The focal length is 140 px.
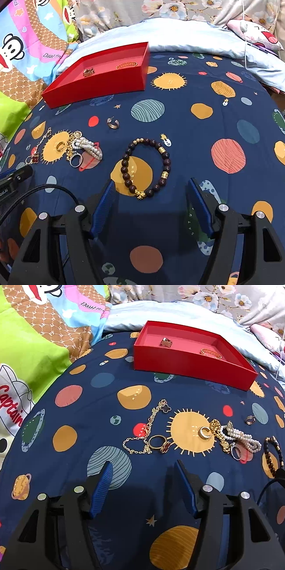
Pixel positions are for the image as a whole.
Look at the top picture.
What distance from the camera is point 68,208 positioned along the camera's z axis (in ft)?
0.427

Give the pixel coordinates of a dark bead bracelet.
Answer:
(146, 166)

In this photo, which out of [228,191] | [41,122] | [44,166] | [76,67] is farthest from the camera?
[76,67]

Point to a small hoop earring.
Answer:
(113, 124)

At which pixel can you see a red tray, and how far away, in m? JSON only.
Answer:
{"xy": [98, 87], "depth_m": 0.233}

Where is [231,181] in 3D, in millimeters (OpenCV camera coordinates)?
(94, 41, 118)

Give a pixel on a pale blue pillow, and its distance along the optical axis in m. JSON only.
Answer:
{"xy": [194, 37], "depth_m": 0.440}

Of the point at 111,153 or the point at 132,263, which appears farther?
the point at 111,153

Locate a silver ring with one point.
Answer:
(76, 160)

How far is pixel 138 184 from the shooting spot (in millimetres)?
137

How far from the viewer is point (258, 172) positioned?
0.377 feet

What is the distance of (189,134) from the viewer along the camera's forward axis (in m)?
0.164

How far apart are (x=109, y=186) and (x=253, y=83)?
0.376 meters

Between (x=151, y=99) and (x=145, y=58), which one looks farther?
(x=145, y=58)

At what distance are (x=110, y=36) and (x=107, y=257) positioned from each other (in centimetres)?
106.5

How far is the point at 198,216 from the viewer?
0.260ft

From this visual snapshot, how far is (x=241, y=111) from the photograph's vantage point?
17.7 cm

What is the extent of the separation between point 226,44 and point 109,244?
661 mm

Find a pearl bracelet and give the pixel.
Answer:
(89, 148)

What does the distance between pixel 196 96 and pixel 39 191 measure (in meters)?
0.291

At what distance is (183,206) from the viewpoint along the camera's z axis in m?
0.115

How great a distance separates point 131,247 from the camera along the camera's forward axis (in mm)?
98

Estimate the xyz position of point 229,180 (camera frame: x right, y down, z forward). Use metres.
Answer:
(0.093, 0.040, 0.120)
